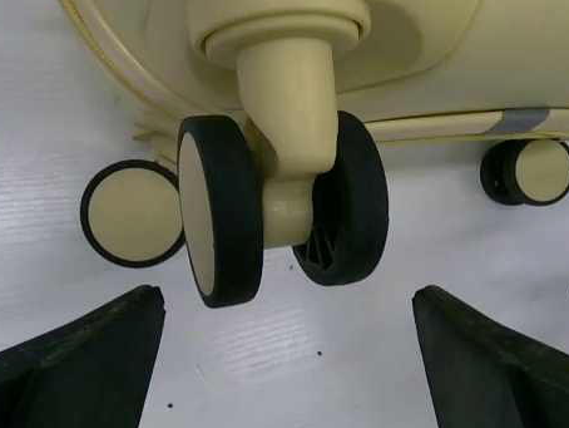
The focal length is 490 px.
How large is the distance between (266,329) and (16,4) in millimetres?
241

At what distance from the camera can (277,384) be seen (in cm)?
32.7

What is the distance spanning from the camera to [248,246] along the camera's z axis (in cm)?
11.2

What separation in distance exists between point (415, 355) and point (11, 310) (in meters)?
0.28

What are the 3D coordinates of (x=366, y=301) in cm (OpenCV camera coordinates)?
(6.0, 6.5, 35.6)

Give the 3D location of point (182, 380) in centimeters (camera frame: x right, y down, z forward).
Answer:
(-6.4, 10.5, 30.3)

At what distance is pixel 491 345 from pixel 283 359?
253 millimetres

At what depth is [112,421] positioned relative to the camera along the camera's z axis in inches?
4.40

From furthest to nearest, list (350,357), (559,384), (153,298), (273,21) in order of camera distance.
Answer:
1. (350,357)
2. (153,298)
3. (273,21)
4. (559,384)

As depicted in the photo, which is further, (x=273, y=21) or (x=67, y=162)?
(x=67, y=162)

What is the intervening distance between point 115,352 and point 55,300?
0.617 feet

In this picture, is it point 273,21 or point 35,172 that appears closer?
point 273,21

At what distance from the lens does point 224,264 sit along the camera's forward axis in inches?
4.44

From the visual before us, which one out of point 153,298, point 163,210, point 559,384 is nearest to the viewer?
point 559,384

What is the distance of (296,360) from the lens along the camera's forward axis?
0.33 metres

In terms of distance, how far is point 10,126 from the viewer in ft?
0.91

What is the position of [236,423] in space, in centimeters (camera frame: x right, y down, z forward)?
(-3.2, 13.7, 31.4)

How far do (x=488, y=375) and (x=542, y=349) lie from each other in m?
0.01

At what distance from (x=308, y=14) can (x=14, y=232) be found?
0.23m

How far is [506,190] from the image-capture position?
38.2 cm

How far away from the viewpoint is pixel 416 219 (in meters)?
0.38

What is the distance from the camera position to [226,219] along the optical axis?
4.32 inches
